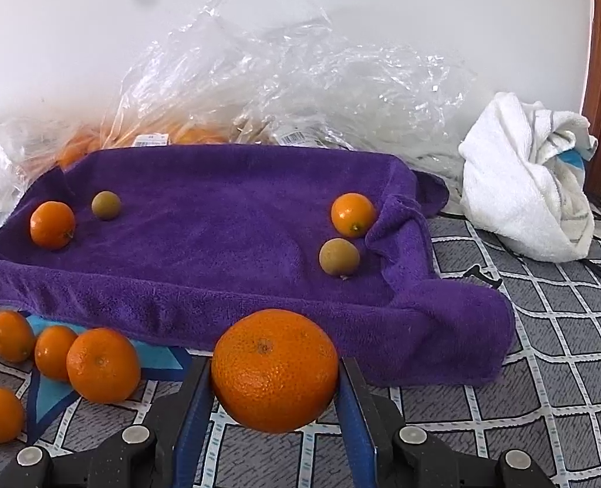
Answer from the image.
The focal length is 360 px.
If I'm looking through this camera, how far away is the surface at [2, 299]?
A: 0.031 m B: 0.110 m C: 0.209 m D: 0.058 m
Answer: C
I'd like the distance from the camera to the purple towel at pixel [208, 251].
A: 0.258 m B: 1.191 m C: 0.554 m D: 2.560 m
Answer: A
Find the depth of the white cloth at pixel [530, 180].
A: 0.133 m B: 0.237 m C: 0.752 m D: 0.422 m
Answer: B
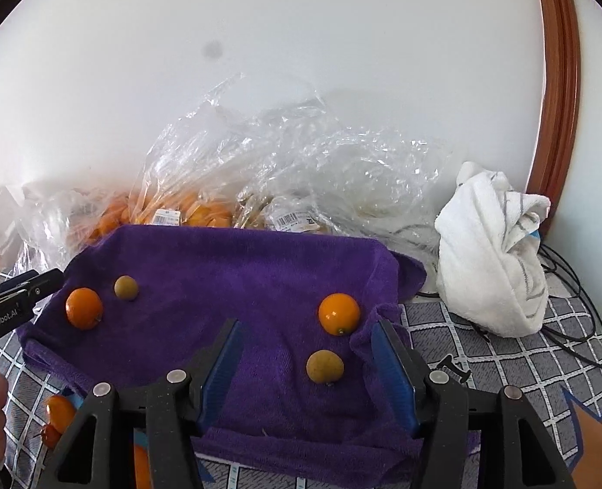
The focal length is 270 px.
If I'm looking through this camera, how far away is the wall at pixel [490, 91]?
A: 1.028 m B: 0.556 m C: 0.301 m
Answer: C
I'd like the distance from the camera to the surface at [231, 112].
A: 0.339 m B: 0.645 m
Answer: A
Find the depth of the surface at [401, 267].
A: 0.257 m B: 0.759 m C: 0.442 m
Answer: A
